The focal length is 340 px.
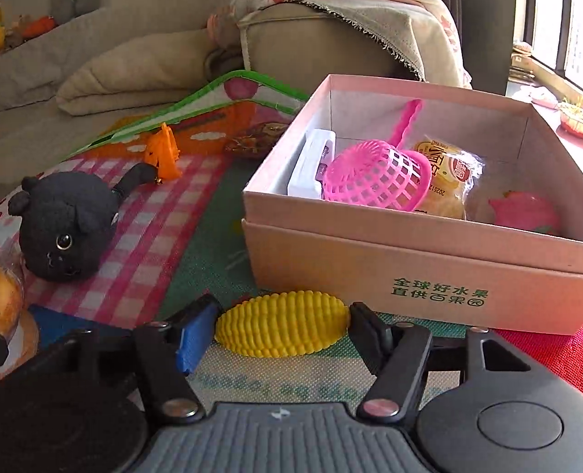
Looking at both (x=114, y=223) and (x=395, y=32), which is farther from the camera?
(x=395, y=32)

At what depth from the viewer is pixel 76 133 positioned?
611mm

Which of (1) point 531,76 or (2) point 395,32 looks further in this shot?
(1) point 531,76

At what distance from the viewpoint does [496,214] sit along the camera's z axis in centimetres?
19.9

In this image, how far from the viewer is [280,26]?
350 millimetres

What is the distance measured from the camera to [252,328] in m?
0.130

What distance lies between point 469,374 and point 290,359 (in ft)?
0.359

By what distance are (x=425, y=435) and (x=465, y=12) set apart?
3.089 ft

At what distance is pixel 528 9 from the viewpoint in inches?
86.38

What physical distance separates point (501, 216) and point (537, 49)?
11.784ft

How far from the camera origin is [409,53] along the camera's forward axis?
0.996 feet

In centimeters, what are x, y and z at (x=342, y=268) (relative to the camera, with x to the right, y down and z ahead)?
(2.4, 1.5, 16.2)

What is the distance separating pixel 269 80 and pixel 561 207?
13.72 inches

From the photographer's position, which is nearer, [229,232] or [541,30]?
[229,232]

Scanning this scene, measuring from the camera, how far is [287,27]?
1.142 ft

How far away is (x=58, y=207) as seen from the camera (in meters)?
0.170

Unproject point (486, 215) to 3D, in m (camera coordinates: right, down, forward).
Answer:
(0.143, -0.014, 0.220)

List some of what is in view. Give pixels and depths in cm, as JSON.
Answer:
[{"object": "pink cardboard box", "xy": [430, 280], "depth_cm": 14.9}, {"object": "play mat", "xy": [164, 248], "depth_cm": 22.8}, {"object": "yellow toy corn", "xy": [281, 324], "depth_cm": 12.8}]
